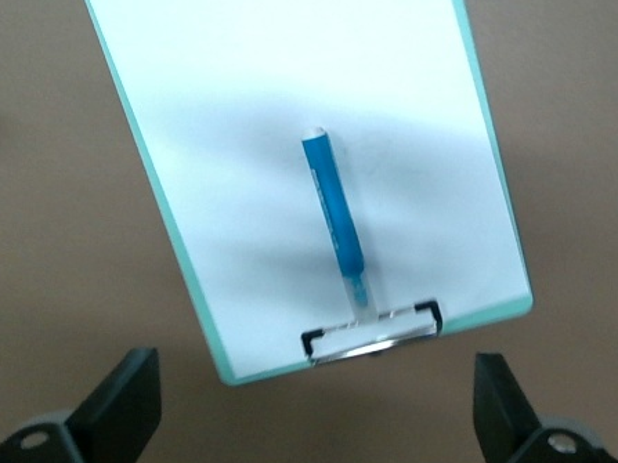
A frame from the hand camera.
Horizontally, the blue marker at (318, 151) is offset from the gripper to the left.
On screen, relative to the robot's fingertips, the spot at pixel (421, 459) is lower.
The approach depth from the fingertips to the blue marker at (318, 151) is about 7 in.
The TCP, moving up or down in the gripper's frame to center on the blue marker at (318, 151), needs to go 2 in up.
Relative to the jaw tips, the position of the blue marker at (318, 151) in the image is higher.
